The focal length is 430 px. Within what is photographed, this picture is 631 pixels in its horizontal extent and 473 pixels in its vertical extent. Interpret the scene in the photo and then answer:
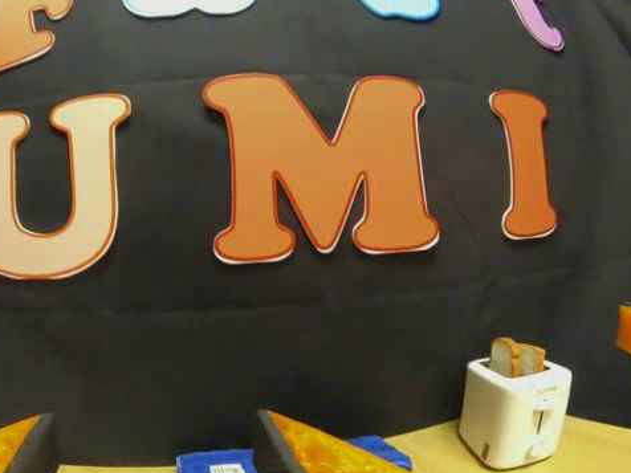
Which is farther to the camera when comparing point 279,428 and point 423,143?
point 423,143

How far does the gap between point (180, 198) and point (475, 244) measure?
19.43 inches

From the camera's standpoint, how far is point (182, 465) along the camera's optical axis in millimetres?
573

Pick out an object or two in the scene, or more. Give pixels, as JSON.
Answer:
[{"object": "white toaster", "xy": [513, 408]}]

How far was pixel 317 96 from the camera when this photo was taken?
2.126 ft

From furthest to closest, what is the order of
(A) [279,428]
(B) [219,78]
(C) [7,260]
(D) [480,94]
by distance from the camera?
1. (D) [480,94]
2. (B) [219,78]
3. (C) [7,260]
4. (A) [279,428]

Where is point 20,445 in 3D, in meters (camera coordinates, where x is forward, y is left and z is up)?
(0.093, 0.085, -0.077)

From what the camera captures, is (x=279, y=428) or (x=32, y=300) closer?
(x=279, y=428)

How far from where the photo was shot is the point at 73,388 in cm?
54.1

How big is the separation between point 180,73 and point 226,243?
0.314m

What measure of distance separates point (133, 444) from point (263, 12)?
0.868m

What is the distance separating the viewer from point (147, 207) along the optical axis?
1.922ft

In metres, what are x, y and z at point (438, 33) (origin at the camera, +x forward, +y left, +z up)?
(0.711, -0.274, 0.420)

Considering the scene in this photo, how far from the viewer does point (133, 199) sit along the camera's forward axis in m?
0.581

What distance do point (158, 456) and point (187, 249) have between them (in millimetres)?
404

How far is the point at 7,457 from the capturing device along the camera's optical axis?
84mm

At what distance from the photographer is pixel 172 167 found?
594 millimetres

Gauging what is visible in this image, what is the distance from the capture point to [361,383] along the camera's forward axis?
0.665m
